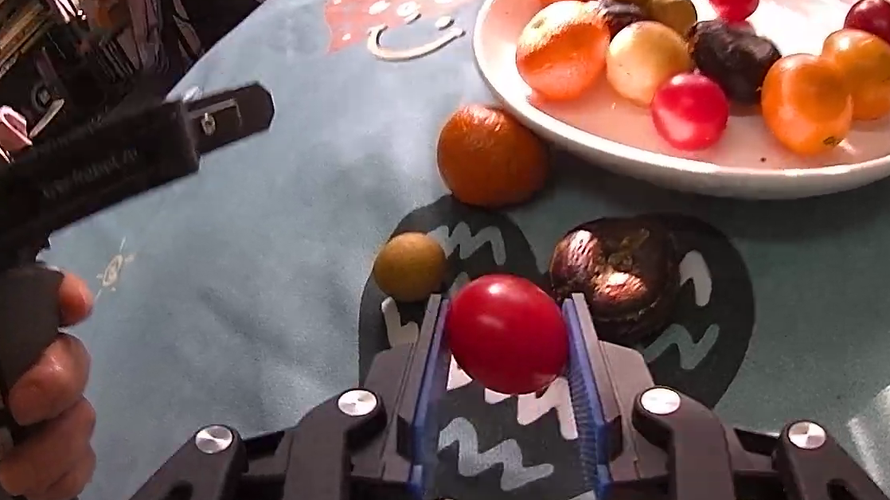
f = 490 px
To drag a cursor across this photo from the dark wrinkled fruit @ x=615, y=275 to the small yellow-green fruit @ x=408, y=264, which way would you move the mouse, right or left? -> left
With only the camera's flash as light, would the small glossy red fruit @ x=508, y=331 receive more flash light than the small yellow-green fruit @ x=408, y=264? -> yes
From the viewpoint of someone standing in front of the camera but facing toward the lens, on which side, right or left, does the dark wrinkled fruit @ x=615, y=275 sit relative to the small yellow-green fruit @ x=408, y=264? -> left
